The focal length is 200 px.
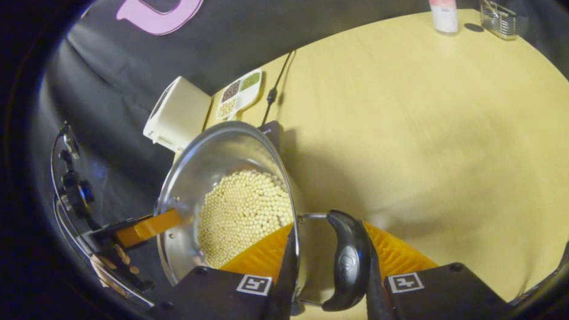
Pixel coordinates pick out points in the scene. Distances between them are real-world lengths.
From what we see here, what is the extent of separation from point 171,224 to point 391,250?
1.006 ft

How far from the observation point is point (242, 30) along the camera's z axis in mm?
412

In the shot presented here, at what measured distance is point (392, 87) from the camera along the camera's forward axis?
0.28 meters

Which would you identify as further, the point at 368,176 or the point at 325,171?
the point at 325,171

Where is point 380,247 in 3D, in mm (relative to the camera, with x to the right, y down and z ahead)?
(55, 62, 98)

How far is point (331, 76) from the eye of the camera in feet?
1.22

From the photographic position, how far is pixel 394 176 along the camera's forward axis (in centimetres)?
22.8

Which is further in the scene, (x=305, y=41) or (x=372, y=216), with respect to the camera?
(x=305, y=41)

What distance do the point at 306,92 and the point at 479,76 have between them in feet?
1.17

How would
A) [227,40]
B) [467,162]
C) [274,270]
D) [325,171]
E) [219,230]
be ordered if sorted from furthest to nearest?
[227,40] → [325,171] → [219,230] → [467,162] → [274,270]

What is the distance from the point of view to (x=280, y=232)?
0.438 feet

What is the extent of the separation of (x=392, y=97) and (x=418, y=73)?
3.21 inches

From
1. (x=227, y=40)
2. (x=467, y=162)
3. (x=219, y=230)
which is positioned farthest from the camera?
(x=227, y=40)

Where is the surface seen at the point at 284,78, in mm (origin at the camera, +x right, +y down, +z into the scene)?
(-8, -233, 459)

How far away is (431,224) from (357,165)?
0.464 feet

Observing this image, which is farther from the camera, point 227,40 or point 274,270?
point 227,40

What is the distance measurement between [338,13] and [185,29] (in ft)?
1.39

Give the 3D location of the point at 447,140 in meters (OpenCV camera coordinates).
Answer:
(0.218, -0.027, 0.195)

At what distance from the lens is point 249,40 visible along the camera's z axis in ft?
1.47

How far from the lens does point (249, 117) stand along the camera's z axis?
0.46m

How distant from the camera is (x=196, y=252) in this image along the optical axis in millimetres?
262

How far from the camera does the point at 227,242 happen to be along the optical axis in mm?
239

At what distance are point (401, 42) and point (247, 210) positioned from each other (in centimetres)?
47.1
